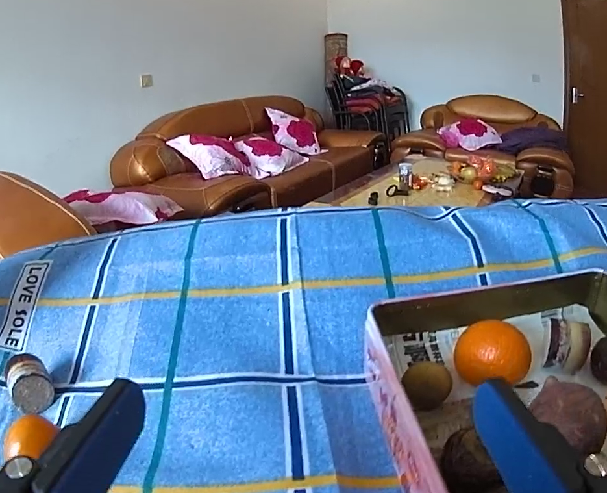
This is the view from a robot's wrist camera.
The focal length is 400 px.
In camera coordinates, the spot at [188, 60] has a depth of 2.6 m.
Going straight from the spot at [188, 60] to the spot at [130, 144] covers 0.9 m.
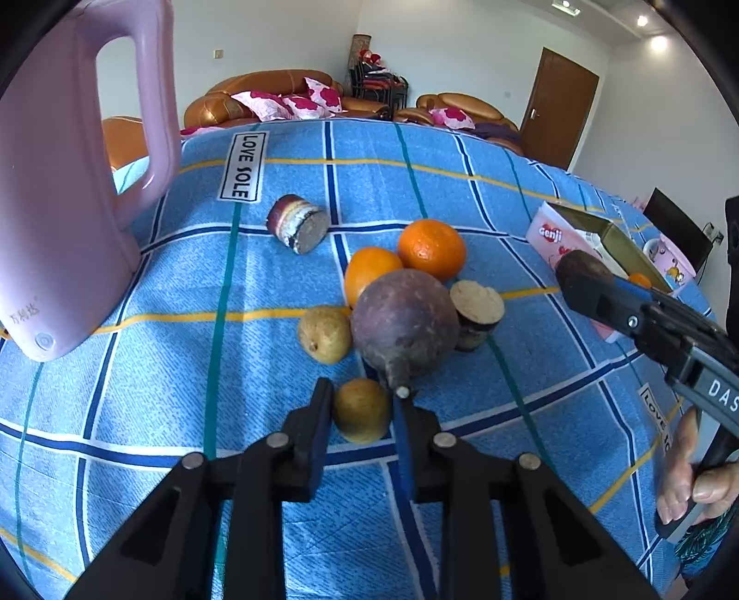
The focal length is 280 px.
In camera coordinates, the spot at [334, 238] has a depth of 0.2 m.
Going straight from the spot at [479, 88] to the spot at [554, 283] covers 4.2 m.
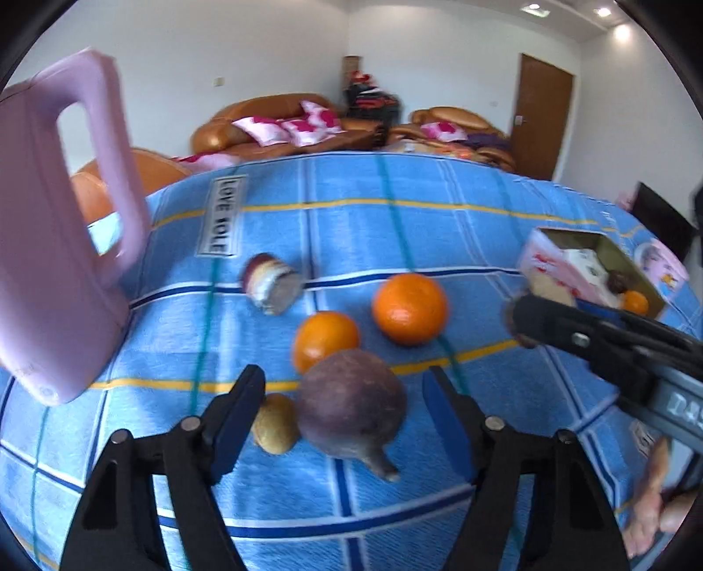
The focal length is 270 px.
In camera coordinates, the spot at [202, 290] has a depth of 0.2 m.
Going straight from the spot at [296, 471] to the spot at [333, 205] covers 0.2 m.
